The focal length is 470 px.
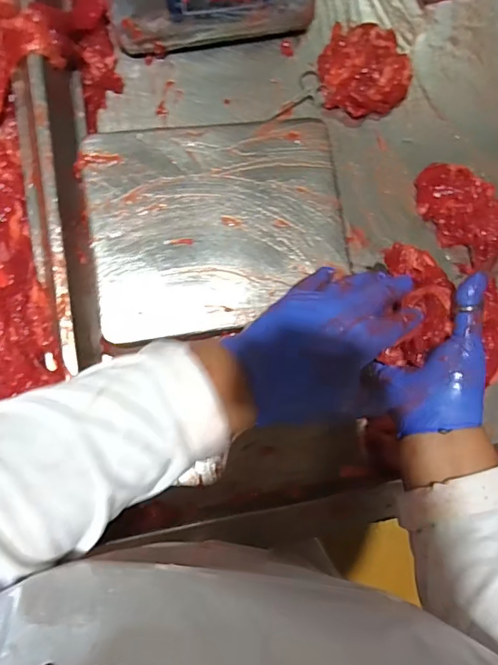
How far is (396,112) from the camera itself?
1.944 ft

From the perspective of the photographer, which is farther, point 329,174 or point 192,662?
point 329,174

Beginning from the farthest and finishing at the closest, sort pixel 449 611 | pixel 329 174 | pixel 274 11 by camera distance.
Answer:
pixel 274 11, pixel 329 174, pixel 449 611

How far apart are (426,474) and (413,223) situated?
32.0 cm

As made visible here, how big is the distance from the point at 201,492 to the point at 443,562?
0.251 metres

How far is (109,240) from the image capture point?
0.401 meters

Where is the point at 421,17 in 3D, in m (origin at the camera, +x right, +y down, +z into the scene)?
(0.226, -0.412, 0.618)

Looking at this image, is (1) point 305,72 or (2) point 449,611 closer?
(2) point 449,611

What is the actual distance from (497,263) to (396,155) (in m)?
0.180

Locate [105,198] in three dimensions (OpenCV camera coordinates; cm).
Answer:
(-12.4, -11.6, 40.7)

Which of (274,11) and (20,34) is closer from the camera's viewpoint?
(20,34)

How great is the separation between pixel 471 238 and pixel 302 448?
0.318 m

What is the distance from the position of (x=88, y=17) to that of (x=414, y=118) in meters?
0.405

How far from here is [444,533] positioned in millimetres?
349

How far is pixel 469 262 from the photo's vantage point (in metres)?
0.563

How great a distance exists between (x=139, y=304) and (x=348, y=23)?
0.476 meters

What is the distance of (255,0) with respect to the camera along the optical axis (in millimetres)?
527

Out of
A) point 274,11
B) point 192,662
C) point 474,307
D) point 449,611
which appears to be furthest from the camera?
point 274,11

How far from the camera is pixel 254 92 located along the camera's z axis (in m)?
0.578

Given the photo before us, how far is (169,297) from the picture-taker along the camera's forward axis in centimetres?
40.3

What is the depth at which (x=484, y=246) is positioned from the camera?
1.824 ft

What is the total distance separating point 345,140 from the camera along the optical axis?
58.1 cm

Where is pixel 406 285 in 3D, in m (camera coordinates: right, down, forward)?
(0.131, -0.039, 0.390)
